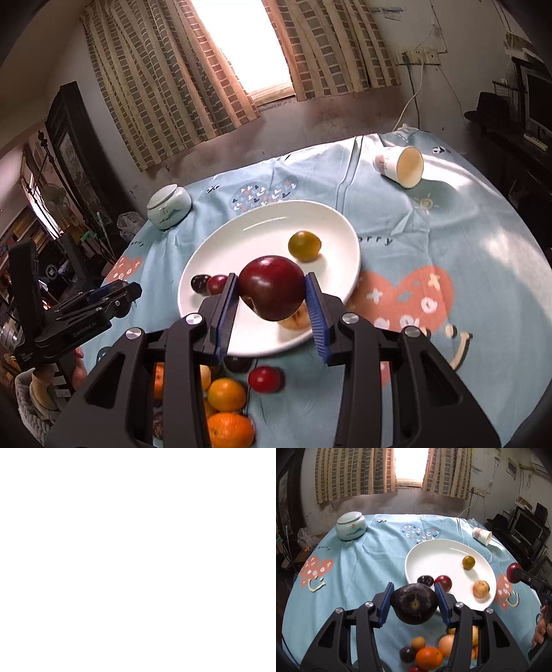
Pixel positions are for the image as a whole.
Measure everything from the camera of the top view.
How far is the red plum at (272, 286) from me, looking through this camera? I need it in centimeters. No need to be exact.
about 11 cm
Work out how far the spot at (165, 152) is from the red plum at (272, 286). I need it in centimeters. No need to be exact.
about 125 cm
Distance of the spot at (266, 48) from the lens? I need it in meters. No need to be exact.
about 0.73 m
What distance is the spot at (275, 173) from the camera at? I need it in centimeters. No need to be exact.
about 51 cm
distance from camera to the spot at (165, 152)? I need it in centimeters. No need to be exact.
about 108 cm
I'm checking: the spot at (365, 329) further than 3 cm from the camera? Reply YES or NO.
YES
